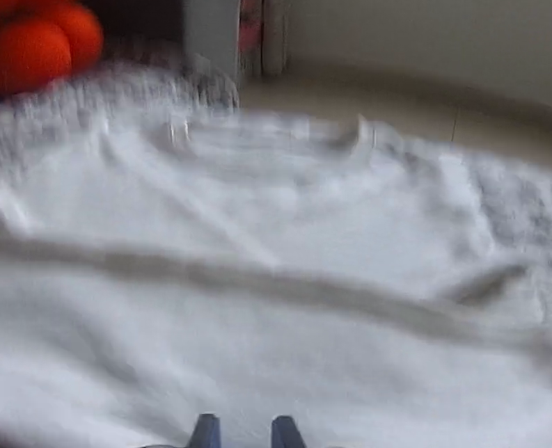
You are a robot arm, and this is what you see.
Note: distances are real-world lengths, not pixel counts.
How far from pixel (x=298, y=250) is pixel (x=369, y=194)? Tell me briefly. Around 8 cm, point to point.
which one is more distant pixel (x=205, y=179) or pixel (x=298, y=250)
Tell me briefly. Pixel (x=205, y=179) is further.
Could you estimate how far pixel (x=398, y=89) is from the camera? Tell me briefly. Roughly 212 cm from the viewpoint.
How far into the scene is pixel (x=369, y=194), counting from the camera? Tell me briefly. Looks like 34 cm.
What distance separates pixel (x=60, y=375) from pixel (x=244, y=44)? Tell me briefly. About 201 cm, straight-line.
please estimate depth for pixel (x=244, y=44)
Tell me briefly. The camera is 202 cm from pixel (x=244, y=44).
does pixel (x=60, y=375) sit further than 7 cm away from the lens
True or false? true
